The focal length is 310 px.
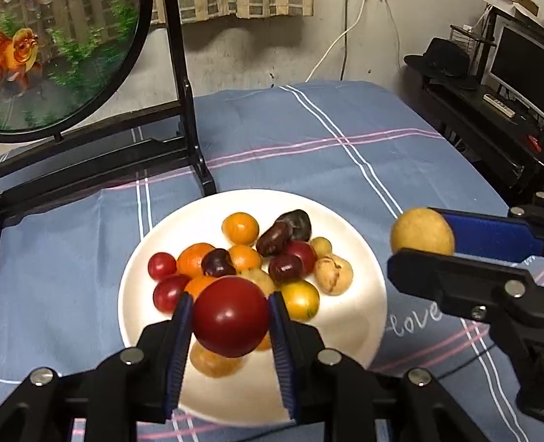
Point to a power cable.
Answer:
(342, 37)

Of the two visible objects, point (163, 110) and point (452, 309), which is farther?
point (163, 110)

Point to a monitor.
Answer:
(535, 66)

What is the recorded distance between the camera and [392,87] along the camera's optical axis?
4.013 ft

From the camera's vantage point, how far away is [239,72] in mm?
986

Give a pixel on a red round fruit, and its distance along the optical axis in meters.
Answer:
[230,322], 0.103 meters

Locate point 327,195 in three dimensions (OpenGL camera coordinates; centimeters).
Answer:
(7.2, 3.2, -38.4)

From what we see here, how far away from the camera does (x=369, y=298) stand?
0.912 ft

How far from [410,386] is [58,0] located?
38.4 centimetres

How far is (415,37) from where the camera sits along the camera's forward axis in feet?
3.427

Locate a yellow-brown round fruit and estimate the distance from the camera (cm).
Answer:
(421, 232), 10.0 cm

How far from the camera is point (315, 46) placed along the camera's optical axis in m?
0.985

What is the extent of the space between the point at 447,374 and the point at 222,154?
15.96 inches

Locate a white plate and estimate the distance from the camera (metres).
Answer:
[357, 274], 0.301 metres

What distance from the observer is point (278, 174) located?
407 mm

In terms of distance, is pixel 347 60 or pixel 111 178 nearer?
pixel 111 178

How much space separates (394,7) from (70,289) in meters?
1.354

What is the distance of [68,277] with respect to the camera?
0.288m

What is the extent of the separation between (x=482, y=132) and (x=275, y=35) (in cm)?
79.2

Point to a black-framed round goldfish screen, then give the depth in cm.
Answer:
[30,37], 19.7 cm

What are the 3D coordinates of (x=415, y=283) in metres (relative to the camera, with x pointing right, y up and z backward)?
(0.051, -0.021, -0.097)

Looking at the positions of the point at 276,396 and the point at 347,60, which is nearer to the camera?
the point at 276,396

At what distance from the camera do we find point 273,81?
1057 millimetres
